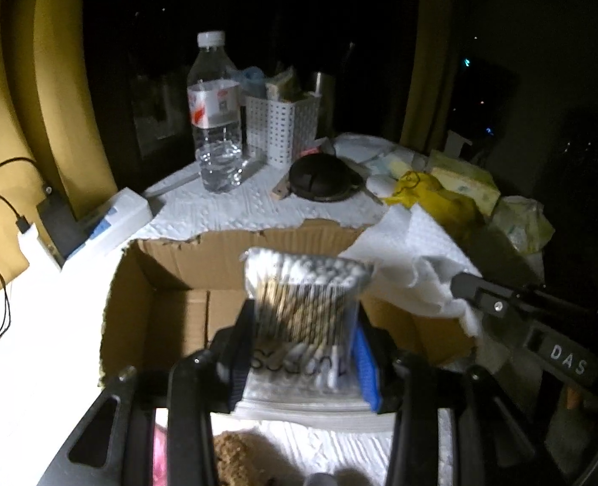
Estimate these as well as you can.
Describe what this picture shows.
A gripper holds a clear pack of cotton swabs in front of an open cardboard box, with a plastic bottle, a white basket and other clutter behind it near a dark window with yellow curtains.
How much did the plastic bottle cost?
Can't tell from the photo.
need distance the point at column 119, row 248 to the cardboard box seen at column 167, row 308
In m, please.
They're about 0.124 meters apart.
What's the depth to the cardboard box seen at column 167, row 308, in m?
0.214 meters from the camera.
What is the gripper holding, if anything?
It is holding a clear plastic pack of cotton swabs.
